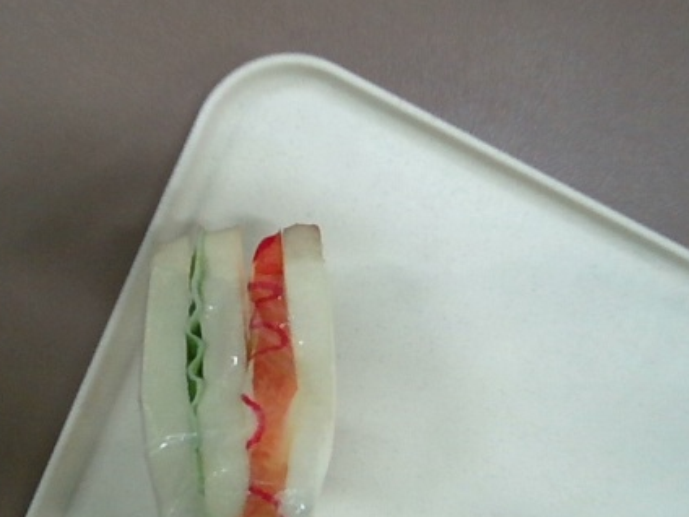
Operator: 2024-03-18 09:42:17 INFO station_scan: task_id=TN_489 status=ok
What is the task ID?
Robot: The task ID is TN_489.
Operator: Now find how far the sandwich at pixel (241, 394) is from the tray at pixel (574, 443).
Robot: 16.0cm
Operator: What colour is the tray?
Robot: The tray is cream or off-white.
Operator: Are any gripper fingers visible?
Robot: No, no gripper fingers can be seen in the photo.
Operator: Estimate how far from the lens the sandwich at pixel (241, 394) is.
Robot: 13.9cm
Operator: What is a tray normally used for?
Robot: It is normally used for holding or carrying food and other items.
